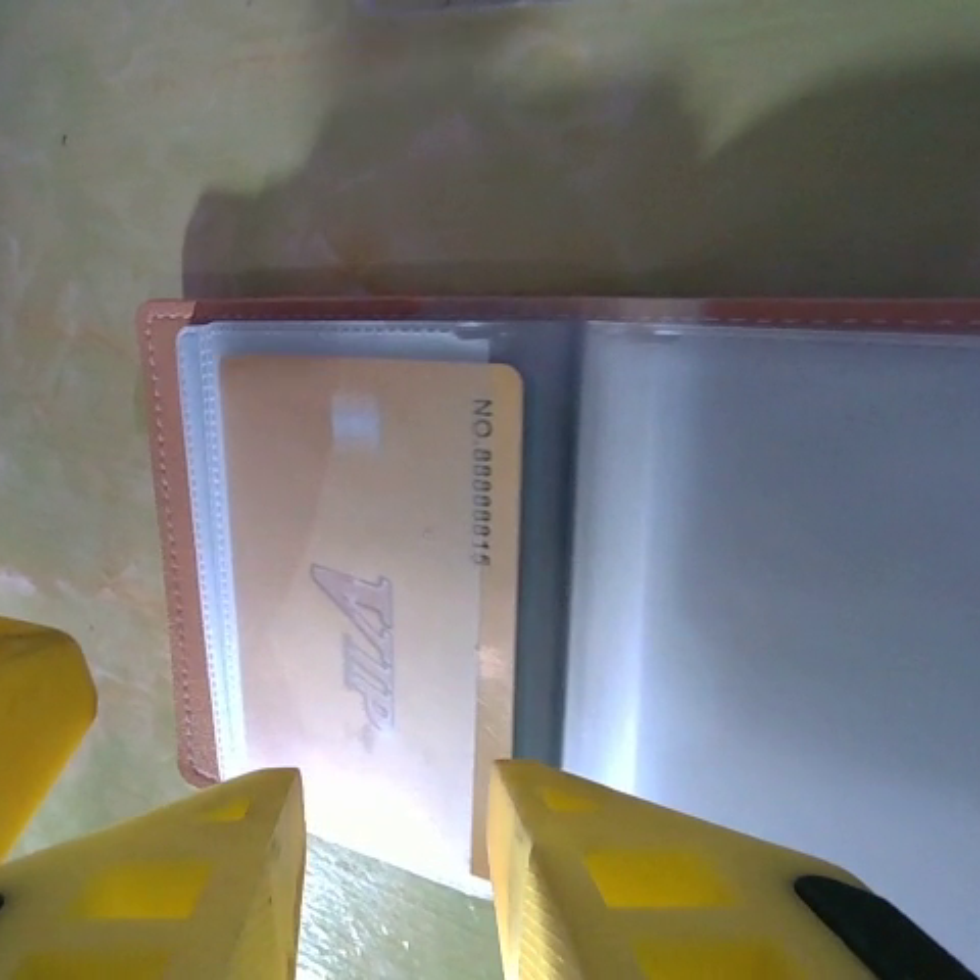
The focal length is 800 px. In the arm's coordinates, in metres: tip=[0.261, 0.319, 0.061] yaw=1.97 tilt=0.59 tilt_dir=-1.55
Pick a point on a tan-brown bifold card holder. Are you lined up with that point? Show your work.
Tan-brown bifold card holder: pixel (687, 552)
Spot straight below the gripper: (508, 689)
Error right in the image ≈ 0.023 m
Error up in the image ≈ 0.024 m
Image right, in the arm's axes = (cos(yaw), sin(yaw)) = (cos(1.97), sin(1.97)) = (-0.389, 0.921)
Image up, in the arm's axes = (-sin(yaw), cos(yaw)) = (-0.921, -0.389)
Move = error right × image right + error up × image up = 0.023 × (-0.389, 0.921) + 0.024 × (-0.921, -0.389) = (-0.031, 0.012) m
Goal = tip + move = (0.261, 0.319) + (-0.031, 0.012) = (0.230, 0.331) m
Distance to move = √((-0.031)² + 0.012²) = 0.033 m
Lined up (within 0.02 m)? 0.033 ≥ 0.02, so no
